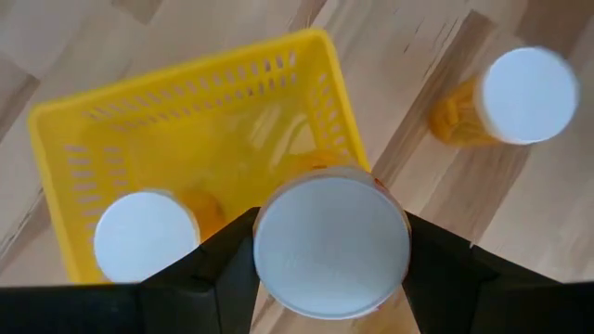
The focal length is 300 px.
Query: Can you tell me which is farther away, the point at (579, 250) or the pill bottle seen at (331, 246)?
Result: The point at (579, 250)
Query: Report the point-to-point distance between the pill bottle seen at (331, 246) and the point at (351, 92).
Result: About 14.2cm
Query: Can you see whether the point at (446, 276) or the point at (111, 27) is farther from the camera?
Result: The point at (111, 27)
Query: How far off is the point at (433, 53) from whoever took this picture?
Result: About 20.6cm
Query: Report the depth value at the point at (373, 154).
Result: About 20.4cm
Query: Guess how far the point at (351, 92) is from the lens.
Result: About 20.5cm
